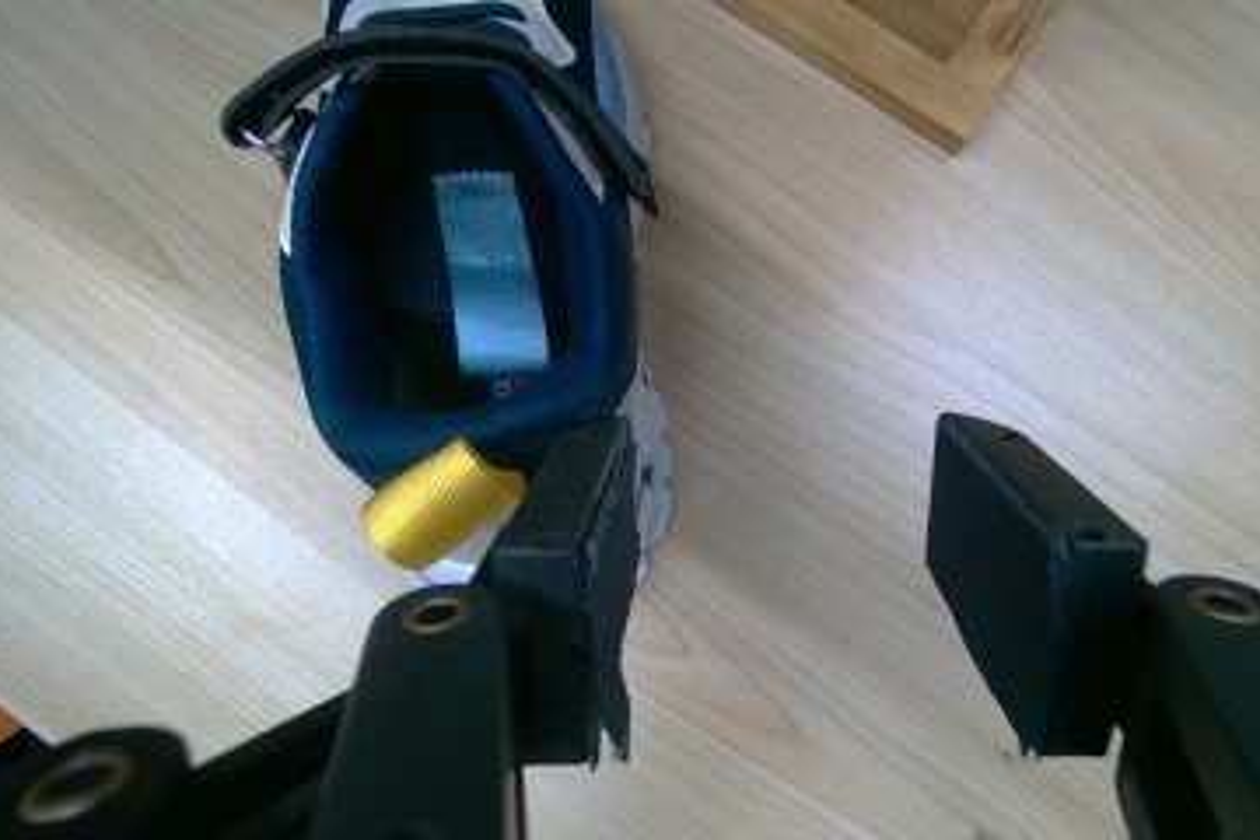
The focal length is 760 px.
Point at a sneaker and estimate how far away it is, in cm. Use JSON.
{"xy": [463, 148], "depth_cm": 19.4}
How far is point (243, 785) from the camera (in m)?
0.060
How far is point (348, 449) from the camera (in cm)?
13.2
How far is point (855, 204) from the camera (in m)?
0.257
